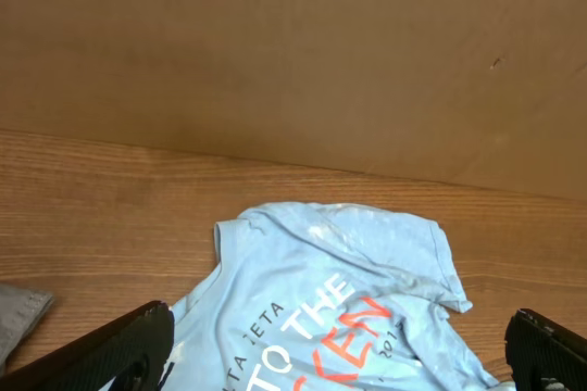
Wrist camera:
Lateral avoidance of the T-shirt at (x=313, y=314): which direction should the gripper move?
Right.
For the grey garment at (x=21, y=304) to end up at the T-shirt at (x=313, y=314), does it shift right or left?
Right.
If the gripper picked up the grey garment at (x=21, y=304), would it bring it closer to the camera or farther from the camera to place it at the T-shirt at (x=313, y=314)?
Farther.
